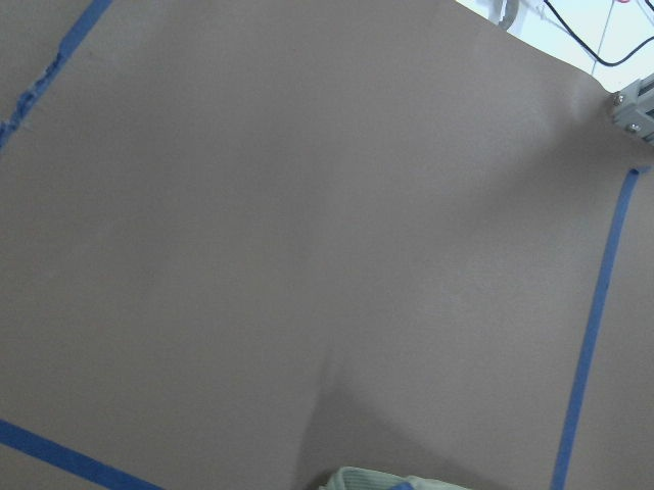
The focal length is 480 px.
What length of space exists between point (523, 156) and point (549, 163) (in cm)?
2.2

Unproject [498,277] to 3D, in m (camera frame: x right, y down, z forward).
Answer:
(0.120, 0.021, 0.334)

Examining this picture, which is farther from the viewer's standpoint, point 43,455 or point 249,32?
point 249,32

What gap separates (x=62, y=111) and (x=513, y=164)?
12.29 inches

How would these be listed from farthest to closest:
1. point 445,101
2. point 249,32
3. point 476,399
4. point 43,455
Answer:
point 445,101
point 249,32
point 476,399
point 43,455

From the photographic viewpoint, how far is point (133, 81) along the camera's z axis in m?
0.308

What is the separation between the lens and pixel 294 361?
28.8 centimetres

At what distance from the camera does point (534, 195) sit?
0.358 m

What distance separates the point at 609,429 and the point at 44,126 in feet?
1.373

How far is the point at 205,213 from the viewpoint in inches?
11.76

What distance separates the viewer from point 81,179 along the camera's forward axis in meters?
0.286

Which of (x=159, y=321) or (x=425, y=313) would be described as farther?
(x=425, y=313)

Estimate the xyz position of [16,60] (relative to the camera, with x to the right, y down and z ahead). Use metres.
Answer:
(-0.193, -0.117, 0.294)

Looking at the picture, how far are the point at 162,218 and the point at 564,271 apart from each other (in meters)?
0.282

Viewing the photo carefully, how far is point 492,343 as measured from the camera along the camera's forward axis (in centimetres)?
32.1

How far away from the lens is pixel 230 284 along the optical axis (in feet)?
0.956

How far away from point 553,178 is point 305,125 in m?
0.195

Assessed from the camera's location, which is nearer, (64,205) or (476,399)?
(64,205)

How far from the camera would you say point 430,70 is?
36.4cm

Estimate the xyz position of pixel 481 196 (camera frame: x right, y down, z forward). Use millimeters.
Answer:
(112, -37, 347)

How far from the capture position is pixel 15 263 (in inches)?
10.52

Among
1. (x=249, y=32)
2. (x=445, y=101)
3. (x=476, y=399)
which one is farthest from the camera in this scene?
(x=445, y=101)

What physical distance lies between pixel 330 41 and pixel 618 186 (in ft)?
0.831
